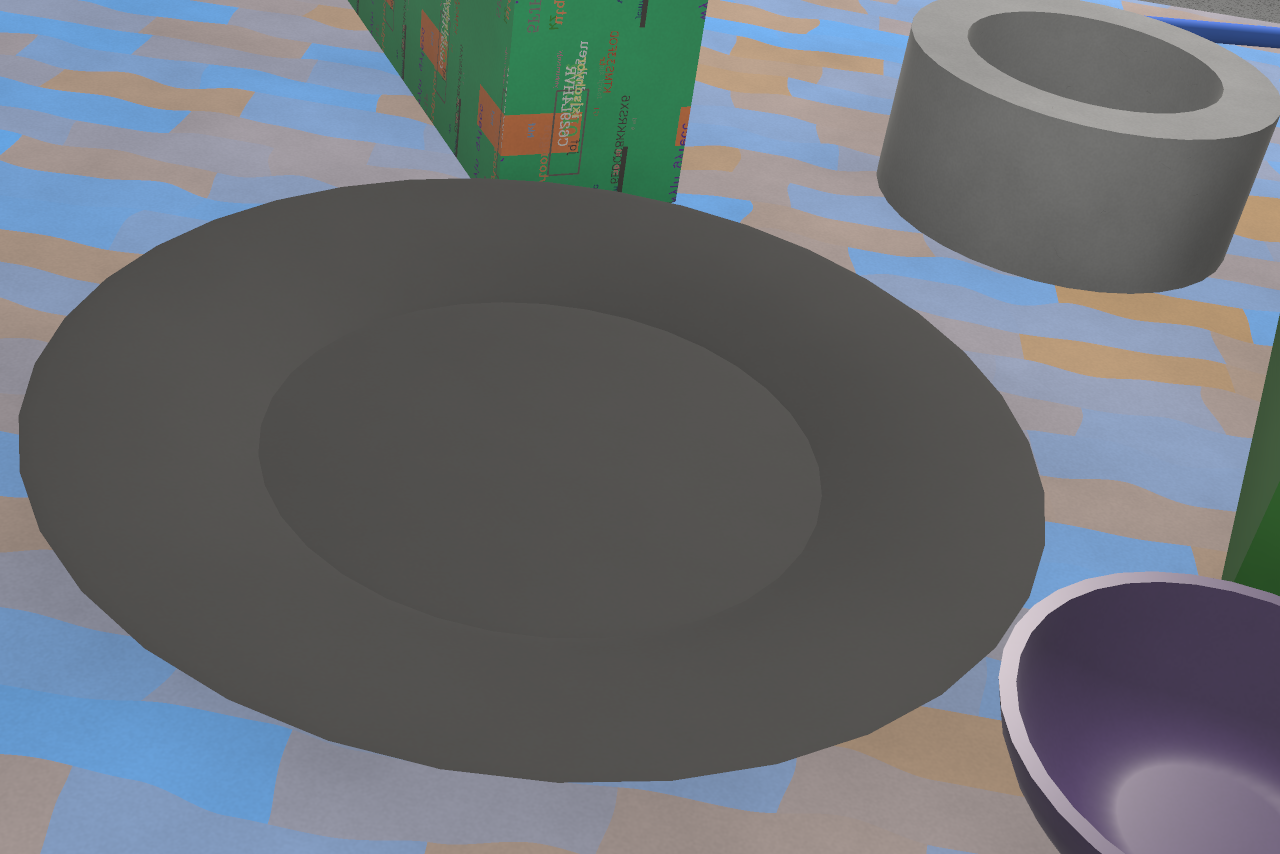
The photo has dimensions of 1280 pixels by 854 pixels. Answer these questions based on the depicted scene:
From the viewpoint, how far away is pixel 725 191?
468 mm

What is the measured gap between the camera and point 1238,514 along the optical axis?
0.356 metres

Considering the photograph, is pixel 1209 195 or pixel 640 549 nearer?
pixel 640 549

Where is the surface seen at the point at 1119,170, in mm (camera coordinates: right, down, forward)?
(130, -70, 425)

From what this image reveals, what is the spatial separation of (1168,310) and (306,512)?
25.7cm

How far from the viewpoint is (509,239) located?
403mm

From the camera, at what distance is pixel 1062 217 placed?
435 mm

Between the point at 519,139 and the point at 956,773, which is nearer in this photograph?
the point at 956,773

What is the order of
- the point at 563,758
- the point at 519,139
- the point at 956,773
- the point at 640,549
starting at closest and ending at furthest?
the point at 563,758, the point at 956,773, the point at 640,549, the point at 519,139

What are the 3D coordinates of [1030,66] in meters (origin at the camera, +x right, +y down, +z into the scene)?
(0.126, -0.116, 0.504)

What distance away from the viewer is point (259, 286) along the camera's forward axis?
0.367 metres

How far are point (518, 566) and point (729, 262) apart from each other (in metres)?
0.129

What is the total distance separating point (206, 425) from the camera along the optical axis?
32.5 cm

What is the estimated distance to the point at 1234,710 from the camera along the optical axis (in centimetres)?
29.4

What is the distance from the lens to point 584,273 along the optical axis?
0.399m

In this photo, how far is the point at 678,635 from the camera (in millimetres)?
295

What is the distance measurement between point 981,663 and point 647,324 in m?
0.127

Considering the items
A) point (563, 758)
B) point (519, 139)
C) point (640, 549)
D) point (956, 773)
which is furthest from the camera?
point (519, 139)

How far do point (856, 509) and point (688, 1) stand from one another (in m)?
0.161

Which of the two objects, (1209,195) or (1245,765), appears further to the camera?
(1209,195)

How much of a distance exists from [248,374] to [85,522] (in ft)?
0.221

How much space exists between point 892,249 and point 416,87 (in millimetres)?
157

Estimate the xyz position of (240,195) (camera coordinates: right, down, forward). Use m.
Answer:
(-0.109, -0.063, 0.426)
